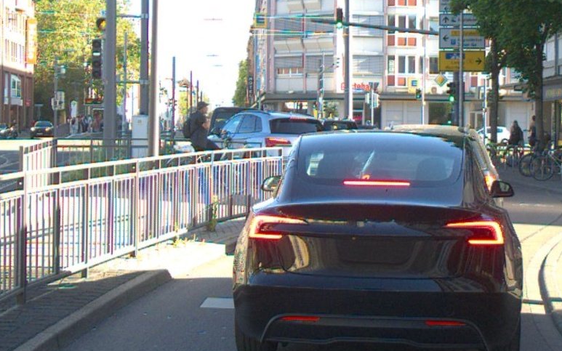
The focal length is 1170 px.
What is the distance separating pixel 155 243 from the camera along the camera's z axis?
40.2 ft

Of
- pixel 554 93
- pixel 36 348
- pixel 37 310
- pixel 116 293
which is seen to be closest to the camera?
pixel 36 348

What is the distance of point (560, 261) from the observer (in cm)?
1298

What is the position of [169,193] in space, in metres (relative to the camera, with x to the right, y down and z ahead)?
(-1.20, 0.18, 12.63)

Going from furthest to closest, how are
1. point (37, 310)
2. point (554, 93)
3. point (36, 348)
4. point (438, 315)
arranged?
1. point (554, 93)
2. point (37, 310)
3. point (36, 348)
4. point (438, 315)

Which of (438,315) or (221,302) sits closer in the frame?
(438,315)

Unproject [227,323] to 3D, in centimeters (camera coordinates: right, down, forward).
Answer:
(-41, 107, 900)

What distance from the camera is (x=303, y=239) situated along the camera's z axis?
23.0 ft

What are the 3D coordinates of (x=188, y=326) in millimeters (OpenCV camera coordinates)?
(-689, 1073, 8814)

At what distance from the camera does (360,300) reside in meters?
6.83

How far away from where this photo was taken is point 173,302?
9.86 meters

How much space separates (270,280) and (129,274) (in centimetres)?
375

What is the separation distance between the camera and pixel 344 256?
689 centimetres

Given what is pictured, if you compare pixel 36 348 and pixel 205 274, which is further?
pixel 205 274

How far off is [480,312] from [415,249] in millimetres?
499

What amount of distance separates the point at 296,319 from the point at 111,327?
7.23 feet

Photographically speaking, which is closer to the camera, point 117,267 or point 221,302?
point 221,302

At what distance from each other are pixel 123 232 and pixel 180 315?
2091 millimetres

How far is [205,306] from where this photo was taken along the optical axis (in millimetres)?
9642

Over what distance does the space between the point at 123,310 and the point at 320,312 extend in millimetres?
2812

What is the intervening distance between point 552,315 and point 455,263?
116 inches

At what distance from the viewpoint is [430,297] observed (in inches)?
269

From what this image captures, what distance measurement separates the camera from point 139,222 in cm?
1171
